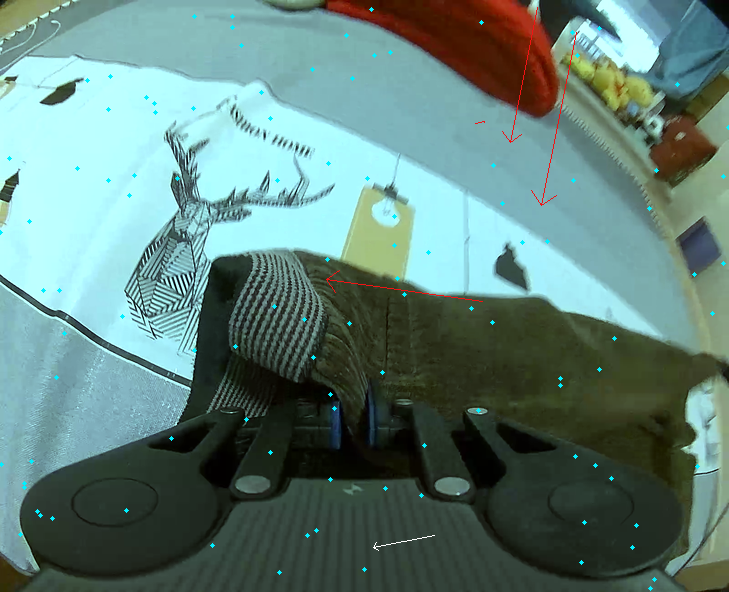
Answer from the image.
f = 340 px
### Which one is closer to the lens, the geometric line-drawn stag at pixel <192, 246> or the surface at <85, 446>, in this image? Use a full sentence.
Between the geometric line-drawn stag at pixel <192, 246> and the surface at <85, 446>, the one more in the foreground is the surface at <85, 446>.

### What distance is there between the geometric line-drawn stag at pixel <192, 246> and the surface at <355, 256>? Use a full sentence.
Between the geometric line-drawn stag at pixel <192, 246> and the surface at <355, 256>, the distance is 13.1 centimetres.

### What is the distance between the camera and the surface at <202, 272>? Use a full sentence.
From the look of it, the surface at <202, 272> is 22.1 centimetres from the camera.

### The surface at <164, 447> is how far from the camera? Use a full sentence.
The surface at <164, 447> has a depth from the camera of 7.0 centimetres.

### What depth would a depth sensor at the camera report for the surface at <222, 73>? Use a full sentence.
From the viewpoint of this photo, the surface at <222, 73> is 32.1 centimetres away.

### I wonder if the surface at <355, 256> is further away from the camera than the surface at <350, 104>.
no

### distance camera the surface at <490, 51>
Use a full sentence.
The depth at the surface at <490, 51> is 52.2 centimetres.

